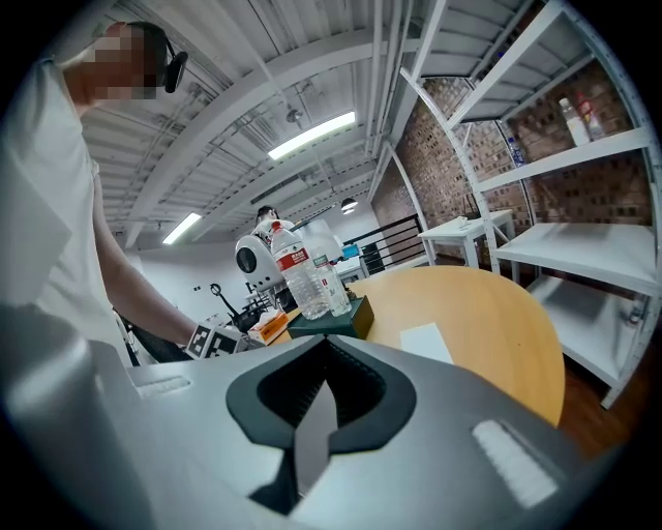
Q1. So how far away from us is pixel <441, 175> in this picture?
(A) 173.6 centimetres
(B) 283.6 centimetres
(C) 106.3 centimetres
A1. A

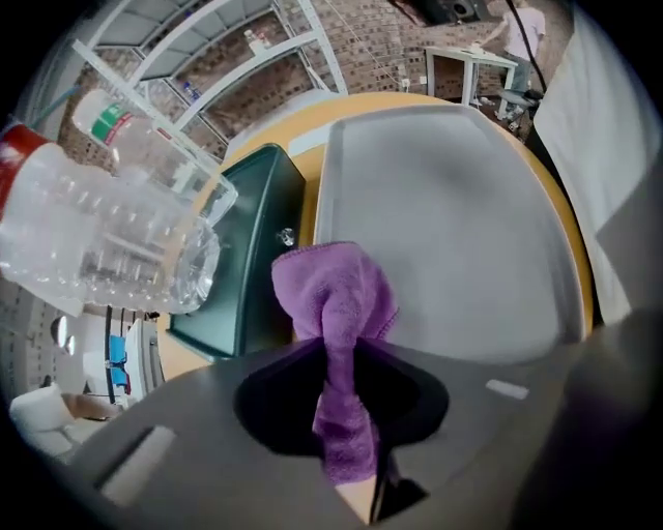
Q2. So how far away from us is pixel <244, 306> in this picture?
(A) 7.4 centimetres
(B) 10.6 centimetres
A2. B

